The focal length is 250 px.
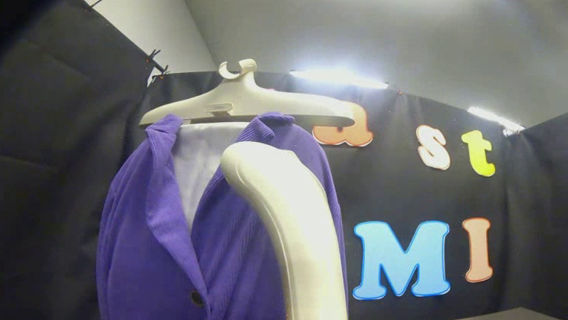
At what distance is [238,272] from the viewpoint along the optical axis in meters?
0.24

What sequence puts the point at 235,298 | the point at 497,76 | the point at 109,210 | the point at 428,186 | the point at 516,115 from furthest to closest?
the point at 516,115, the point at 497,76, the point at 428,186, the point at 109,210, the point at 235,298

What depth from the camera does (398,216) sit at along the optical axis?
754 millimetres

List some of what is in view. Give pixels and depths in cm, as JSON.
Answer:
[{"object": "white ceiling", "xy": [356, 28], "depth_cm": 203.0}]

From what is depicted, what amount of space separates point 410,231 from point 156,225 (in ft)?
2.51

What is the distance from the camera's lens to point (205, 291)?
0.741ft

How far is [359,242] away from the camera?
71.2 centimetres

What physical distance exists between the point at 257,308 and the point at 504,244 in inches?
42.56

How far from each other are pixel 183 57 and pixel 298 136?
2.03m

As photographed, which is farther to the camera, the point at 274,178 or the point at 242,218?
the point at 242,218

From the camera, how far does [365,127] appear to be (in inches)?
36.73

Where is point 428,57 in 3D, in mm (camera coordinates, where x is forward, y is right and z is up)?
(2105, 1387, 1332)

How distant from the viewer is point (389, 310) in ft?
1.95

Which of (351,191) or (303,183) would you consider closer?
(303,183)

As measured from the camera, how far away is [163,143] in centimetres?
29.6

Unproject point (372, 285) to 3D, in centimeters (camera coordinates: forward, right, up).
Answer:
(64.2, 26.9, -43.2)

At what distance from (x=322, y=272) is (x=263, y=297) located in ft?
0.60

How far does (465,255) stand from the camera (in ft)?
2.23
